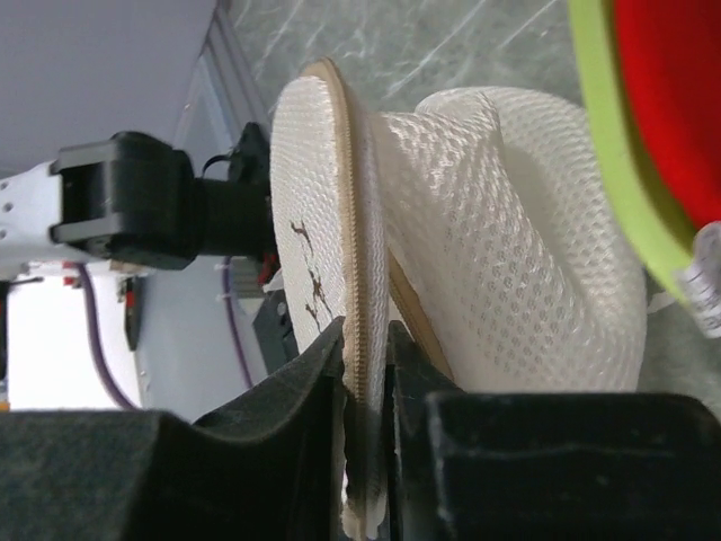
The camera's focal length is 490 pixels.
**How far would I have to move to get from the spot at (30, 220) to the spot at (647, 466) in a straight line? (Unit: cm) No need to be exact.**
I'd say 38 cm.

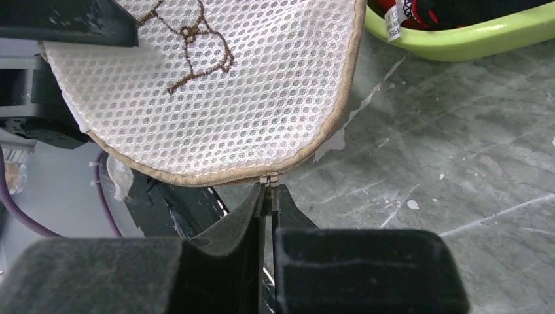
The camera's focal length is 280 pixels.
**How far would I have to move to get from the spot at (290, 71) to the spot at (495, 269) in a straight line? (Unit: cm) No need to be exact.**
I'd say 18 cm.

